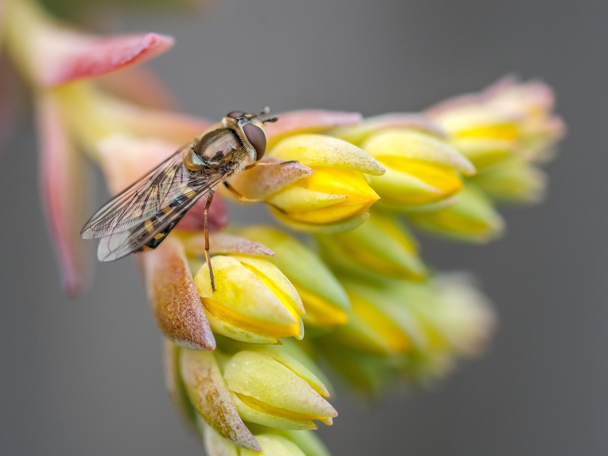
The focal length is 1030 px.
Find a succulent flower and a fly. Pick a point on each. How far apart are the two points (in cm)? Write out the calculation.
Succulent flower: at (321, 185), depth: about 4.4 cm
Fly: at (177, 188), depth: about 4.8 cm
Offset across the image: about 0.7 cm
Depth offset = 4.8 - 4.4 = 0.4 cm
Total distance = sqrt(offset across the image^2 + depth offset^2) = sqrt(0.7^2 + 0.4^2) = 0.8 cm
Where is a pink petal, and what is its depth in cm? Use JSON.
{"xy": [62, 191], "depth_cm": 5.3}
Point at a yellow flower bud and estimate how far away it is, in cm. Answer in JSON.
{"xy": [501, 121], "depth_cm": 5.0}
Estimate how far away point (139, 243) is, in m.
0.045
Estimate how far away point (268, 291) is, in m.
0.042
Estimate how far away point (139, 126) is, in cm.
5.3
